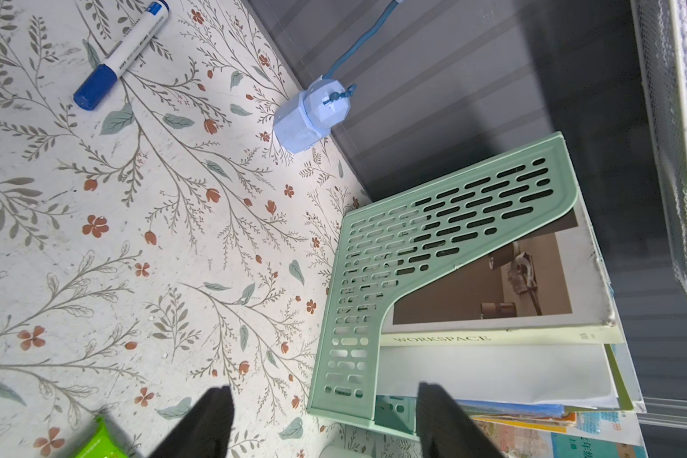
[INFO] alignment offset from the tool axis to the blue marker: 177 mm left, 89 mm up
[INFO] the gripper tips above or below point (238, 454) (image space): above
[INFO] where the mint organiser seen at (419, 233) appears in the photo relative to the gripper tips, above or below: above
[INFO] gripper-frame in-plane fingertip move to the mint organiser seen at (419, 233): 115 mm right, 68 mm down
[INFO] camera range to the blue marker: 246 mm
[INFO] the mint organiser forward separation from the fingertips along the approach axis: 244 mm
